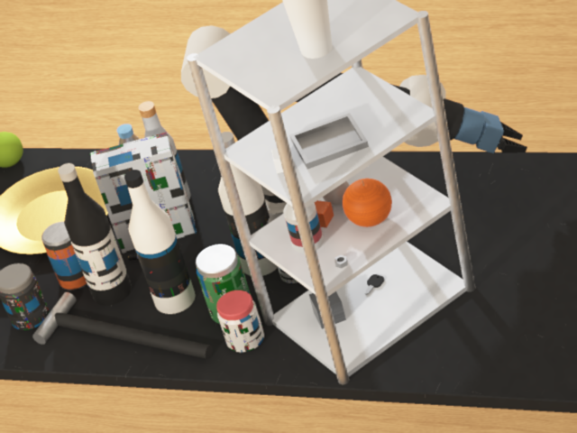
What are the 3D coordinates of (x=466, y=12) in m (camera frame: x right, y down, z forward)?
(0.557, -0.639, 5.103)

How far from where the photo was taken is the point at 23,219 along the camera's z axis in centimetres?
325.3

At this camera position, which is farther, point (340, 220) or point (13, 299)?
point (13, 299)

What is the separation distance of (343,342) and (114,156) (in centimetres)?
56.3

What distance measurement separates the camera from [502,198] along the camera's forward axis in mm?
3022

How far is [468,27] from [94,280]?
2.360 metres

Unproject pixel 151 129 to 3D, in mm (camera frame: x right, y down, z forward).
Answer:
(-258, -164, 3083)

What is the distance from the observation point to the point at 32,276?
2977 mm

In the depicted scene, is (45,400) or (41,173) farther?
(45,400)

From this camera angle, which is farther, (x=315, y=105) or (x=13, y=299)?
(x=13, y=299)

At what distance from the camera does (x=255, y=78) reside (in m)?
2.446

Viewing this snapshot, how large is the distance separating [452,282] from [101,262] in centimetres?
63.2

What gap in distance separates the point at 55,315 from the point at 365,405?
1.182 metres

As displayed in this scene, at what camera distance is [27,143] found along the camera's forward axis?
16.552 feet

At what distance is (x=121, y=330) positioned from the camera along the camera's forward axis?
2.924 meters

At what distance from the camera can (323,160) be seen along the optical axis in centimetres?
256.8

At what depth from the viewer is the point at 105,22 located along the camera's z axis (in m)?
5.476
